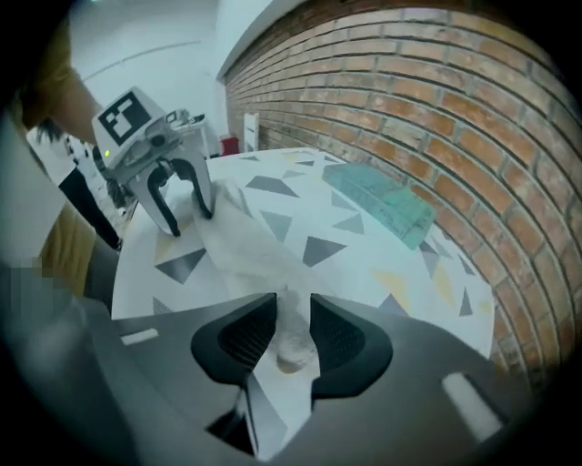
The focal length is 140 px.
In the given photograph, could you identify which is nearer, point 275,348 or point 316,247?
point 275,348

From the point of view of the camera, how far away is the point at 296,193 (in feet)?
0.88

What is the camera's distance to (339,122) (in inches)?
14.89

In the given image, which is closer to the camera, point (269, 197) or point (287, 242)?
point (287, 242)

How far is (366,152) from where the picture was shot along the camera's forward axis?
0.35m

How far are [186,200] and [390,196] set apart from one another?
0.41 m

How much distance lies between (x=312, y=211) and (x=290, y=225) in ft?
0.17

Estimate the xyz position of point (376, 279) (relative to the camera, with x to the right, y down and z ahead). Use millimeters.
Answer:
(105, 66, 152)

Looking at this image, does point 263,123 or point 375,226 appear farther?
point 263,123

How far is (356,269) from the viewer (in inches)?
6.34

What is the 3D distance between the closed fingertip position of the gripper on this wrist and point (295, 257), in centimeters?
6.2

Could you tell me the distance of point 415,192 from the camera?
27.3 cm

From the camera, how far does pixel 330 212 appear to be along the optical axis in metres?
0.23

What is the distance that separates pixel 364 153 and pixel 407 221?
27.5 centimetres

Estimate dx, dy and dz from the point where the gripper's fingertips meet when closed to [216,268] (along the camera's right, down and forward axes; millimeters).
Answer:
(-82, -7, 37)

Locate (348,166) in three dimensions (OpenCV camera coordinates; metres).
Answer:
(0.143, -0.161, 0.321)

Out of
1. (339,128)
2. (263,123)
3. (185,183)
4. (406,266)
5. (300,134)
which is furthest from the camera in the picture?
(263,123)

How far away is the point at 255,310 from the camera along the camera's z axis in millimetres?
79

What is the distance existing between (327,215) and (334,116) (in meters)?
0.41

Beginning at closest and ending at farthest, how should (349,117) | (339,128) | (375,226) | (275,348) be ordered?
(275,348) → (375,226) → (349,117) → (339,128)

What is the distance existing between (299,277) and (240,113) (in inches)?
66.91

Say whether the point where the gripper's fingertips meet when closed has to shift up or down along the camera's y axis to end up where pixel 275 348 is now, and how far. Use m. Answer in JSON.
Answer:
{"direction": "down", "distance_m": 0.067}

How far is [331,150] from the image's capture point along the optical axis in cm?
45.8

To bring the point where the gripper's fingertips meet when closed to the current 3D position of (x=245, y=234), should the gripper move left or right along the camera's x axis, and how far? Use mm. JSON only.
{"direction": "left", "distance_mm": 57}

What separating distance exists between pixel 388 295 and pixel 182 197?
0.38 metres

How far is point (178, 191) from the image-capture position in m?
0.24

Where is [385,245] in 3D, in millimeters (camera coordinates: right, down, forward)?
(147, 27, 194)
